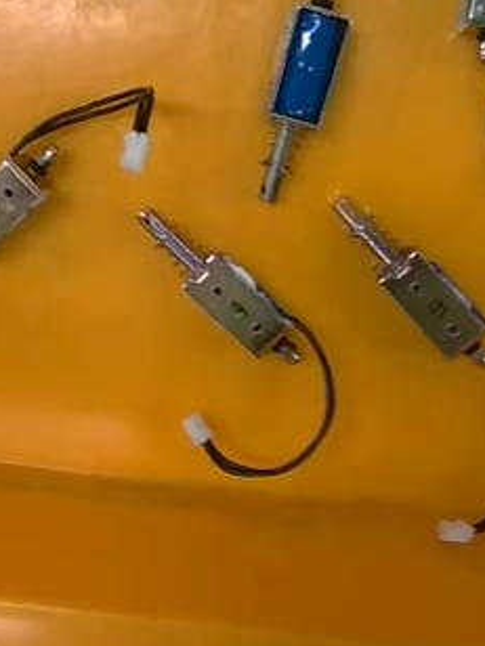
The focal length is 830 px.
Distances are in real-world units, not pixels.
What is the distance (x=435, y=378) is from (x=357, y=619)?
0.076 meters

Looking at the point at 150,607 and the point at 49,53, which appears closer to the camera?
the point at 150,607

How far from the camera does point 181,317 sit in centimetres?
24.4

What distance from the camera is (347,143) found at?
232mm

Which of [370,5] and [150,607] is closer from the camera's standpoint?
[150,607]

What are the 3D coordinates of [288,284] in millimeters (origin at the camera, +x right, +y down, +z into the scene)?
(13, -11, 241)

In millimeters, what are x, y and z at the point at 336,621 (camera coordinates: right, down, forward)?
(23, 72, 202)

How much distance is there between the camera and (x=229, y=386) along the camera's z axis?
249 mm

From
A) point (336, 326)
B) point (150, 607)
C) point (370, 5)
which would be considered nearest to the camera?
point (150, 607)

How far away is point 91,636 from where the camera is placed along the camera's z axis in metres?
0.196

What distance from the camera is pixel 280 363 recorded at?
0.810 ft

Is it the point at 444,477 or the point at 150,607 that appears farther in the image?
the point at 444,477

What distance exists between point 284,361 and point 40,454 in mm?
81

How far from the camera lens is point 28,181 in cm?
22.0

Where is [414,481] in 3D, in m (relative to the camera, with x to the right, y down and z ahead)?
(0.051, 0.048, 0.255)

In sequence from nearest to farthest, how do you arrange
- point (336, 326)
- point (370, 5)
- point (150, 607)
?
point (150, 607) < point (370, 5) < point (336, 326)

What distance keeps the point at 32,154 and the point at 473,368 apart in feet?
0.465

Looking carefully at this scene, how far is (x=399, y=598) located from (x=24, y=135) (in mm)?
162

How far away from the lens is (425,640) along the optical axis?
0.654ft

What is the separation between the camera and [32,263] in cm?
24.1

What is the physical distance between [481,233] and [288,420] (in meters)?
0.077

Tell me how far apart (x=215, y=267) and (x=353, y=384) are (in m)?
0.056

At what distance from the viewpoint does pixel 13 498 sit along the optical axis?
0.238 meters
